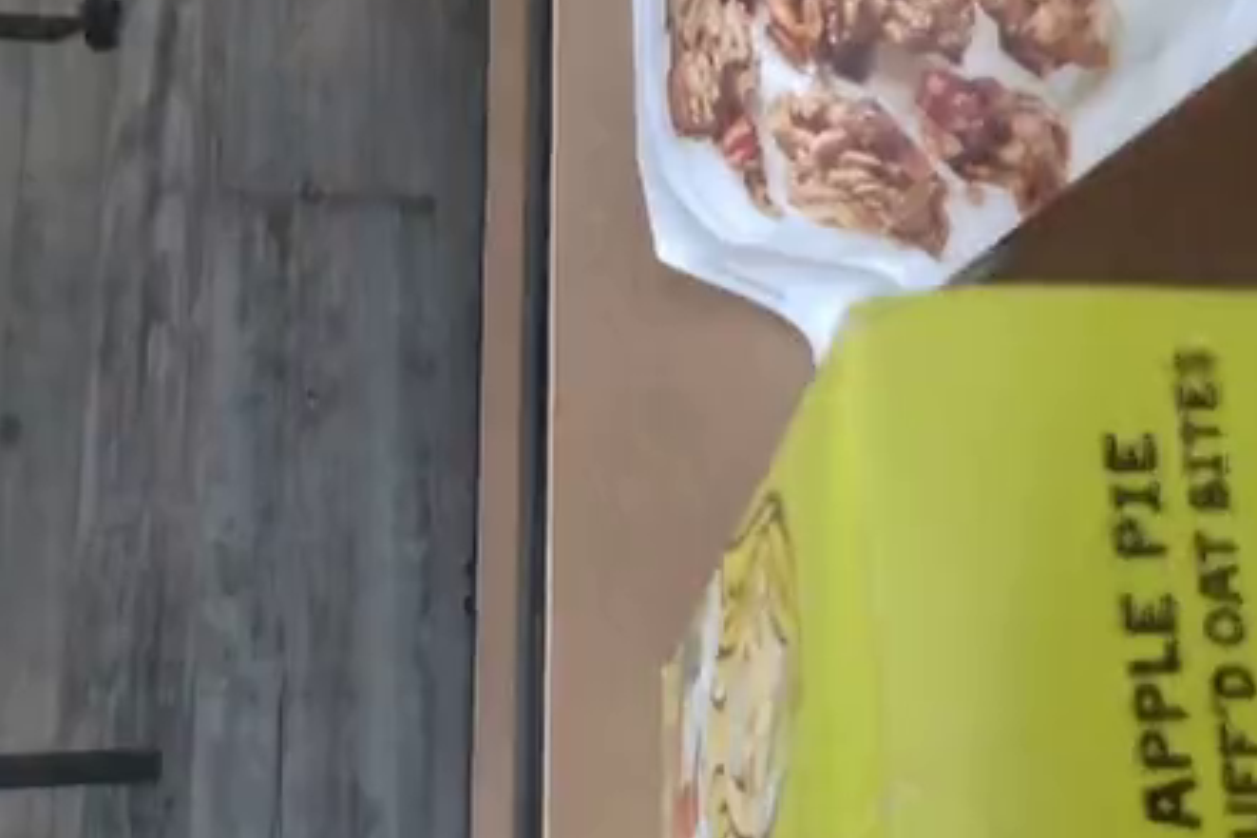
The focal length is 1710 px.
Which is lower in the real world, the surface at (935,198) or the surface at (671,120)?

the surface at (671,120)

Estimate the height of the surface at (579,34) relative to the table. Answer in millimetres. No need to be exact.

0 mm

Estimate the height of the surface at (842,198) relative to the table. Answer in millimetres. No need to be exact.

48 mm

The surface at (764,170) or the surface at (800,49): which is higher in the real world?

the surface at (800,49)

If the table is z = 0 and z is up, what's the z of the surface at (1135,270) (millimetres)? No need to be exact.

0 mm

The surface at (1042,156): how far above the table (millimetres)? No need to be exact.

82 mm

